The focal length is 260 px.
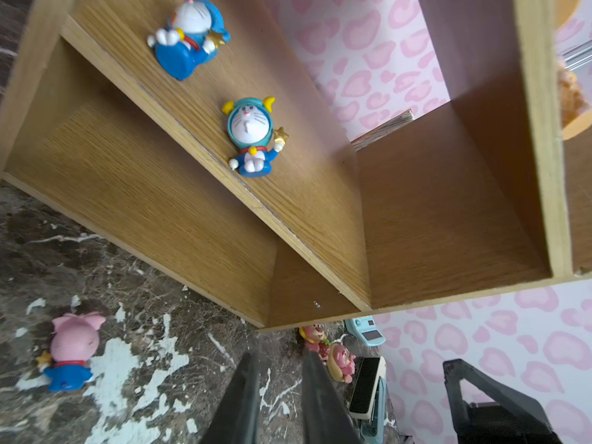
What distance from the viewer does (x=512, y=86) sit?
0.13m

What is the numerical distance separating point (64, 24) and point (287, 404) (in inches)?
16.87

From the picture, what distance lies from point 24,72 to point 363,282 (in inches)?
11.57

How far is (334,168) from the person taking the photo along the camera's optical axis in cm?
32.5

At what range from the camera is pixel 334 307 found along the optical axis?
307mm

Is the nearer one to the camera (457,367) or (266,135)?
(266,135)

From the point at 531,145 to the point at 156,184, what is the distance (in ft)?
1.03

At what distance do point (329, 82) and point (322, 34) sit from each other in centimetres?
10.8

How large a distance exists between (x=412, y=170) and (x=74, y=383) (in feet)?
1.29

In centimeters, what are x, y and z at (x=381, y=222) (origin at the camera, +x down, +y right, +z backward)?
(0.0, 10.6, -33.3)

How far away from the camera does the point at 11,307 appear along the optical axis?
181mm

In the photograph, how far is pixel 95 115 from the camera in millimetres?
252

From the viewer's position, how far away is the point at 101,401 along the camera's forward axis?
20.8 centimetres

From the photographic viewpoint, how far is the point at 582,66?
64.4 cm

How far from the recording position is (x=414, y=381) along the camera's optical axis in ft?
2.37

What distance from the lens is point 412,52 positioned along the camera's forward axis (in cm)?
56.3

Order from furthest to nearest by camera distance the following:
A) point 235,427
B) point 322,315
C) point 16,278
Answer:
point 322,315 > point 16,278 > point 235,427

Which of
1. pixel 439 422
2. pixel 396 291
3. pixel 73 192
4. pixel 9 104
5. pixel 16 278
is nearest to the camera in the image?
pixel 9 104

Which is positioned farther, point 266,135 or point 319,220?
point 319,220

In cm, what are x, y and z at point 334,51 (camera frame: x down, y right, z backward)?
(-32.4, 7.6, -52.7)

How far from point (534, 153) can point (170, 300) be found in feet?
1.04

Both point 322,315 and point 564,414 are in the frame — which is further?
point 564,414

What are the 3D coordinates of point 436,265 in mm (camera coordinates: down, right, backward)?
(40, 137, -264)
